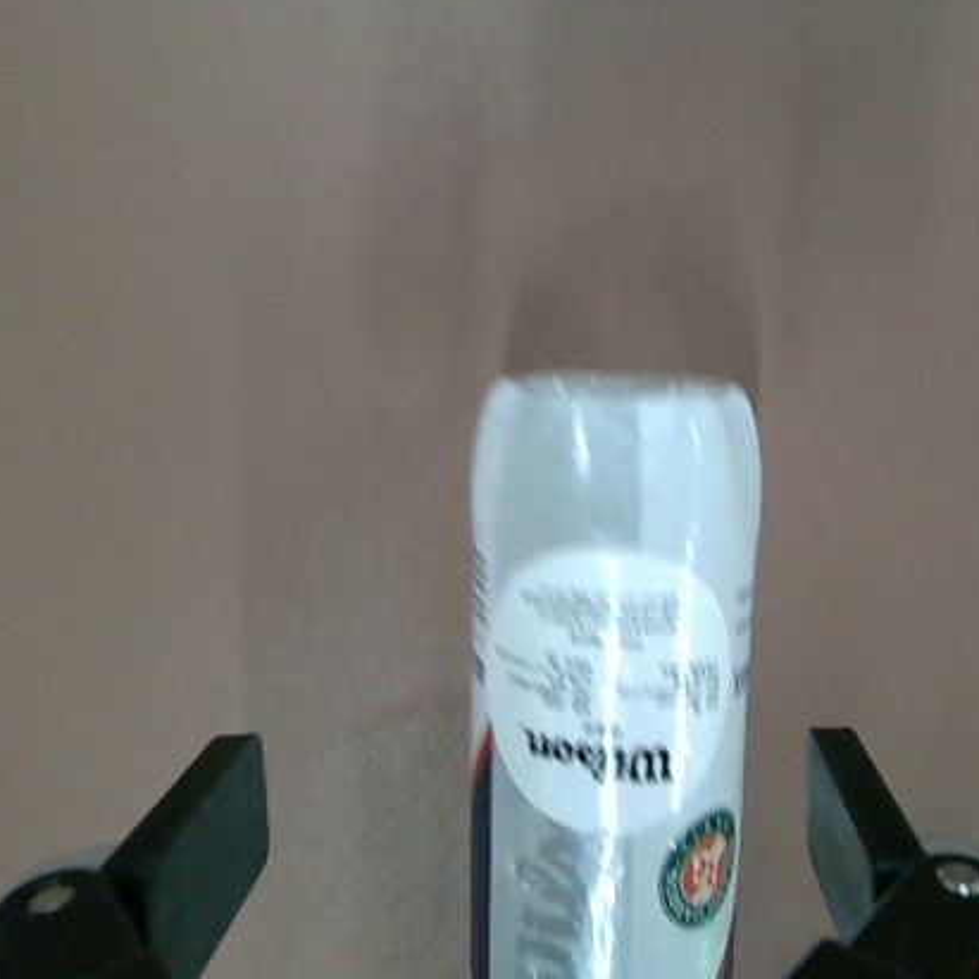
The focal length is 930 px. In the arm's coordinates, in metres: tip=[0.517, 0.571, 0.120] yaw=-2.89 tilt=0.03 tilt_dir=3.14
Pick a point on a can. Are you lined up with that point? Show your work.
Can: pixel (615, 503)
Going straight down, the gripper lands at: (541, 642)
Offset right in the image ≈ 0.017 m
Offset up in the image ≈ 0.032 m
Image right, in the arm's axes = (cos(yaw), sin(yaw)) = (cos(-2.89), sin(-2.89)) = (-0.969, -0.249)
Image up, in the arm's axes = (-sin(yaw), cos(yaw)) = (0.249, -0.969)
Move = offset right * image right + offset up * image up = 0.017 * (-0.969, -0.249) + 0.032 * (0.249, -0.969) = (-0.009, -0.035) m
Target = tip + move = (0.517, 0.571) + (-0.009, -0.035) = (0.508, 0.536) m
Distance to move = sqrt((-0.009)^2 + (-0.035)^2) = 0.036 m
Lined up (within 0.02 m)? 0.036 >= 0.02, so no
